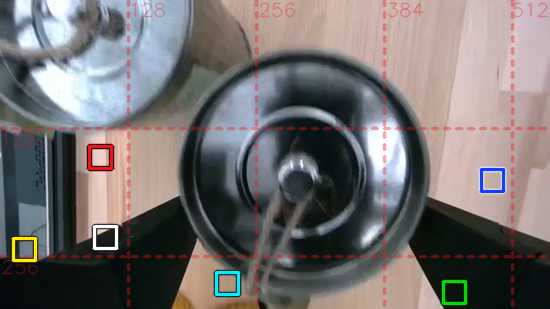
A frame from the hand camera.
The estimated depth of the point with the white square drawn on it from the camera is 6.9 cm.
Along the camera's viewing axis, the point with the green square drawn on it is 7.9 cm out.
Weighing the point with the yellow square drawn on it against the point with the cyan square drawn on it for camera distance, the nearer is the point with the cyan square drawn on it.
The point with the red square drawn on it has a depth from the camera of 33.9 cm.
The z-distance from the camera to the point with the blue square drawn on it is 30.3 cm.
